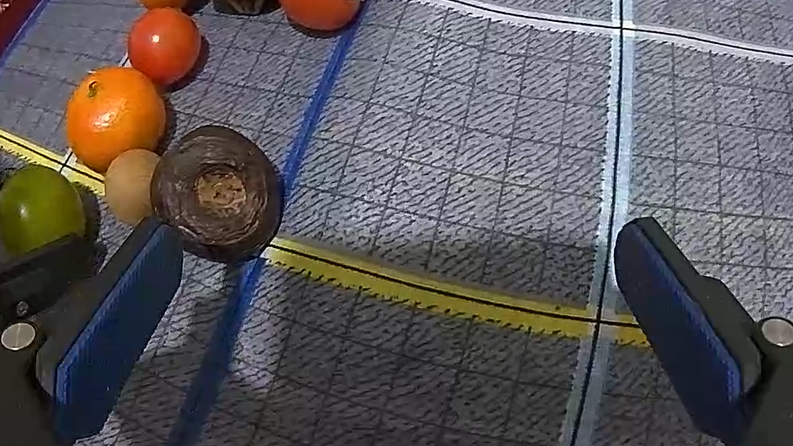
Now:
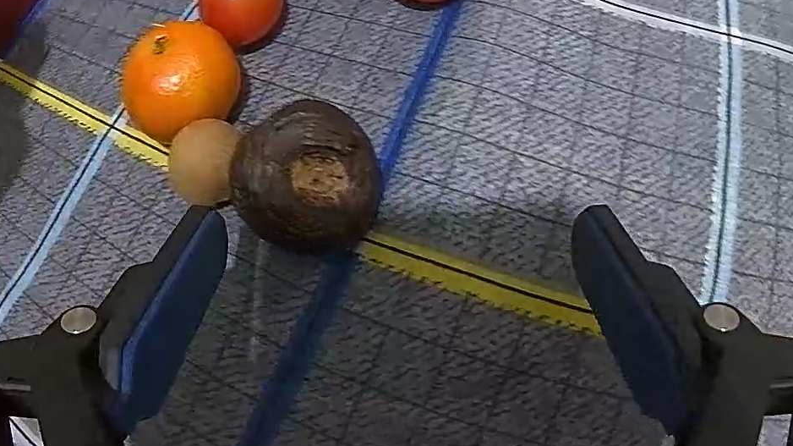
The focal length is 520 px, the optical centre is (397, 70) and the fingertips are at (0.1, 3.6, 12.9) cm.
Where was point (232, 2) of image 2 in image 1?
[154, 47]
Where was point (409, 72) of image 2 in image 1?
[309, 95]
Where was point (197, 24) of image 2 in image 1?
[126, 69]
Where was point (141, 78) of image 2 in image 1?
[79, 119]
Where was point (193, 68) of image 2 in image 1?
[120, 107]
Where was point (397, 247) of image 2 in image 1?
[297, 250]
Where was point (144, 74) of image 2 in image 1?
[81, 116]
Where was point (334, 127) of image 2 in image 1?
[230, 147]
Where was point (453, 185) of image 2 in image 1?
[344, 192]
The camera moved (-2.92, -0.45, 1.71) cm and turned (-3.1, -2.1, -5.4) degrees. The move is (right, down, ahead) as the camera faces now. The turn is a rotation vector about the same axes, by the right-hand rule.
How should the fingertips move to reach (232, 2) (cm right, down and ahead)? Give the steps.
Same point in image 1: (154, 47)
Lens distortion: too large to triangulate
Estimated depth ~ 17.0 cm
Right of the camera ~ -5.6 cm
Down from the camera ~ -2.3 cm
From the fingertips = (right, down, depth) - fingertips = (-5.6, -2.3, 17.0) - (0.1, 3.6, 12.9) = (-5.7, -5.9, 4.1) cm
Between the fingers? no
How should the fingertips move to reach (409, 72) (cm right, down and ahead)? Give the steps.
Same point in image 1: (309, 95)
Lens distortion: small
Corrected for the turn = (309, 95) rotated by (3.1, 2.1, 5.4) degrees = (328, 59)
Disparity in x = 328 - 409 = -81 px
Pixels from centre = 328 - 397 = -69 px
Depth = (focal length * move right - pixels from centre * move ahead) / disparity = (520 * (-2.92) - (-69) * 1.71) / (-81) = (-1518.4 - (-117.99)) / (-81) = -1400.41 / (-81) = 17.3 cm
Right of the camera = (x - centre x) * depth / focal length = (409 - 397) * 17.3 / 520 = 0.4 cm
Down from the camera = (y - centre y) * depth / focal length = (72 - 70) * 17.3 / 520 = 0.1 cm
From the fingertips = (right, down, depth) - fingertips = (0.4, 0.1, 17.3) - (0.1, 3.6, 12.9) = (0.3, -3.5, 4.4) cm
Between the fingers? no
